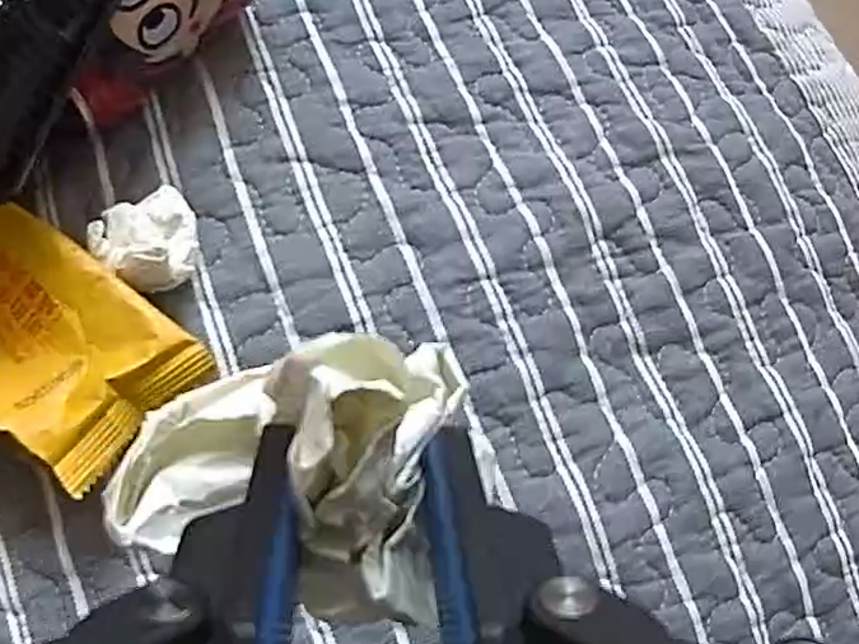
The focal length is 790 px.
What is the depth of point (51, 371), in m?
0.211
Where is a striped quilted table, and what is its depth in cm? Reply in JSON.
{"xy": [588, 120], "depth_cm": 27.7}
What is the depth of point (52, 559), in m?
0.206
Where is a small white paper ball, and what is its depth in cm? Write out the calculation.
Location: (146, 241)
Edge pixels: (104, 263), (196, 226)
Apparent size = sqrt((196 - 104)^2 + (263 - 226)^2) = 99 px
Actual size ≈ 3.1 cm
Depth = focal length * actual size / apparent size = 790 * 3.1 / 99 = 24.7 cm
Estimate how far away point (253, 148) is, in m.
0.263
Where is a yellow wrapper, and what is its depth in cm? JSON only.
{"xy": [0, 323], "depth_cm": 21.9}
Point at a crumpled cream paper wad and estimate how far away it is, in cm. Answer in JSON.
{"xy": [325, 444], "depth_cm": 10.9}
